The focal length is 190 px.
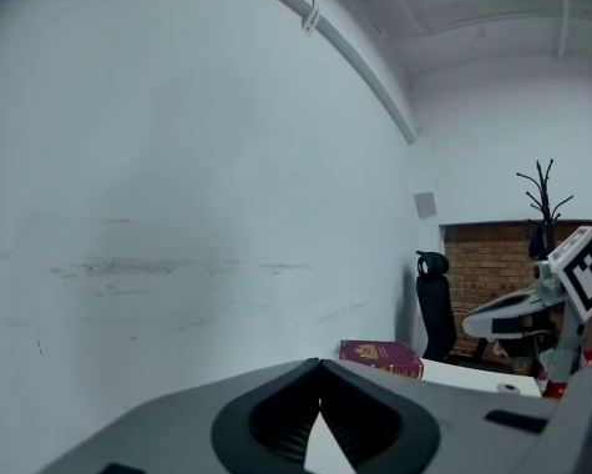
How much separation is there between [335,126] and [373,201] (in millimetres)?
355

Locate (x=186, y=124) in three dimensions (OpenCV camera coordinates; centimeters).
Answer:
(-21.4, -22.3, 32.8)

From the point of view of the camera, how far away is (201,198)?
340 millimetres

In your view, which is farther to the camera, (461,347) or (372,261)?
(461,347)

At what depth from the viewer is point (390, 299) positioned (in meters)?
0.886

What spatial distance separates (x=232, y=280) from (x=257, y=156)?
0.922 feet

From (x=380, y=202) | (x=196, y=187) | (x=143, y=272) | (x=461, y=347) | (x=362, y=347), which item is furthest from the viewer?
(x=461, y=347)

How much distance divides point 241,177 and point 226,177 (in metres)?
0.034

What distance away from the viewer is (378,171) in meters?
0.889

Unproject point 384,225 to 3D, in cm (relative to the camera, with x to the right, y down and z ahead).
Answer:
(43.5, -6.8, 87.6)

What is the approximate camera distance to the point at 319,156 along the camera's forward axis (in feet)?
1.910

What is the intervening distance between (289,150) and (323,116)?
253mm

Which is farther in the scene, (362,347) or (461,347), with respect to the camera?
(461,347)

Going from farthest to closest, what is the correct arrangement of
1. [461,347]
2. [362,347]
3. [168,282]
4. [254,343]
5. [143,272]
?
[461,347]
[362,347]
[254,343]
[168,282]
[143,272]

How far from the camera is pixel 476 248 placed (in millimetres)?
1199

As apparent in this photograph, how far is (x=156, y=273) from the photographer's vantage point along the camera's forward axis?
0.274 metres

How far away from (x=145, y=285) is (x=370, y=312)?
0.772 metres

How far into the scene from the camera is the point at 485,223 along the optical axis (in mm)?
1140

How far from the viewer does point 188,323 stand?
293 mm

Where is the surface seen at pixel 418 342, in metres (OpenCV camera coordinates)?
(1.023, 0.869, 1.225)

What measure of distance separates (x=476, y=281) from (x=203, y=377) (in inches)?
75.90

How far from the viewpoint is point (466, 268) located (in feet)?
4.055

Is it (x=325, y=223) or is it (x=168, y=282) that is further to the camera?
(x=325, y=223)
